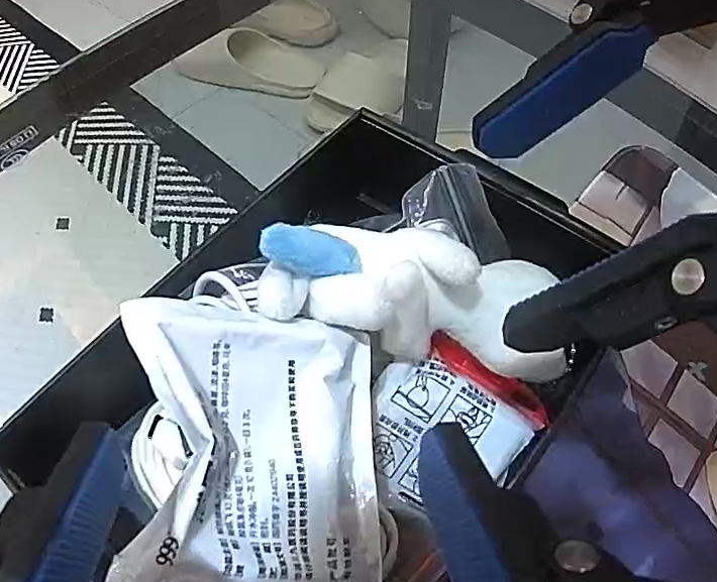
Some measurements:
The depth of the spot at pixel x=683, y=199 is 12.0 inches.
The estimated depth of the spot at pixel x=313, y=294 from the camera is 6.8 inches.
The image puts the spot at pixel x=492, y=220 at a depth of 8.3 inches.
